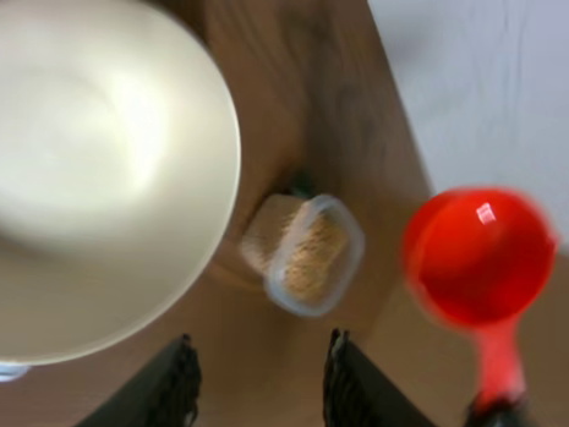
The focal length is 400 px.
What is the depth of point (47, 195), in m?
0.224
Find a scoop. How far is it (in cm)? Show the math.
Pixel: (480, 242)
Endpoints: (439, 317), (553, 258)
Apparent span = √((553 − 439)² + (317 − 258)²) = 128 px
Actual span ≈ 5.8 cm
Depth = focal length × actual span / apparent span = 400 × 5.8 / 128 = 18.1 cm
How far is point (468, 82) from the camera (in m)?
0.480
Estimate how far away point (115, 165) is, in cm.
24.4
